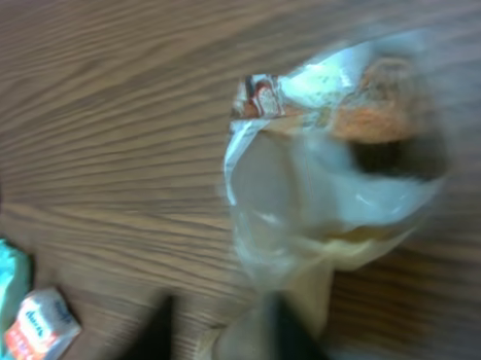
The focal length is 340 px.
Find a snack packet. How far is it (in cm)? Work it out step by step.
Position in the image: (45, 328)
Endpoints: (18, 313), (64, 350)
Size in the image = sqrt((64 - 18)^2 + (350 - 313)^2) = 59 px
Physical size ≈ 5.2 cm
Depth = focal length * physical size / size in the image = 340 * 5.2 / 59 = 30.0 cm
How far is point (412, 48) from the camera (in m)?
0.155
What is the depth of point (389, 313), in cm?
17.0
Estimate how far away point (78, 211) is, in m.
0.284
